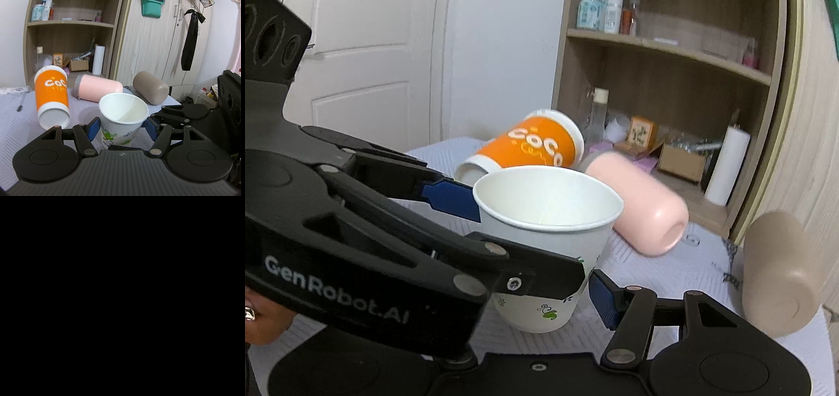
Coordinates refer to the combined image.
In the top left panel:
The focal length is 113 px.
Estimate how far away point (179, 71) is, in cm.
92.4
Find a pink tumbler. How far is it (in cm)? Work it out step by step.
Position in the image: (98, 88)
Opposite edges: (95, 102), (99, 77)
Apparent span = √((99 − 95)² + (102 − 77)²) = 25 px
Real span ≈ 6.5 cm
Distance = focal length × real span ÷ apparent span = 113 × 6.5 ÷ 25 = 29.4 cm
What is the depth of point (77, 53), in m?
0.782
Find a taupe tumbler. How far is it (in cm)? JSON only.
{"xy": [150, 88], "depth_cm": 31.4}
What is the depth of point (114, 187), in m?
0.034
